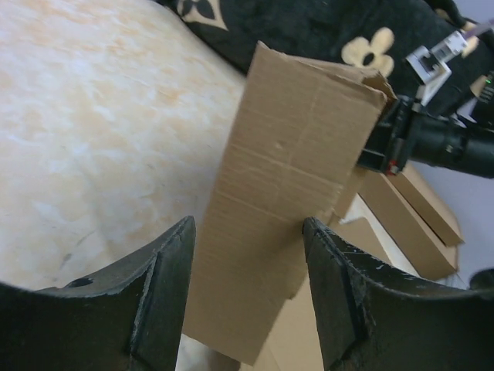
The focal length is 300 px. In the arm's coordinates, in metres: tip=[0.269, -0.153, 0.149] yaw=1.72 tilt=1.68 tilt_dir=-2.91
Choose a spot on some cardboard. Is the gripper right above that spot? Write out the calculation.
Cardboard: pixel (306, 119)
Going straight down, the gripper lands at: (228, 248)
Offset right in the image ≈ -0.004 m
Offset up in the image ≈ 0.028 m
Image right, in the arm's axes = (cos(yaw), sin(yaw)) = (cos(1.72), sin(1.72)) = (-0.149, 0.989)
Image up, in the arm's axes = (-sin(yaw), cos(yaw)) = (-0.989, -0.149)
Move = offset right × image right + offset up × image up = -0.004 × (-0.149, 0.989) + 0.028 × (-0.989, -0.149) = (-0.027, -0.008) m
Goal = tip + move = (0.269, -0.153) + (-0.027, -0.008) = (0.242, -0.161) m
Length of the move = √((-0.027)² + (-0.008)²) = 0.028 m
Lined up (within 0.02 m)? 0.028 ≥ 0.02, so no
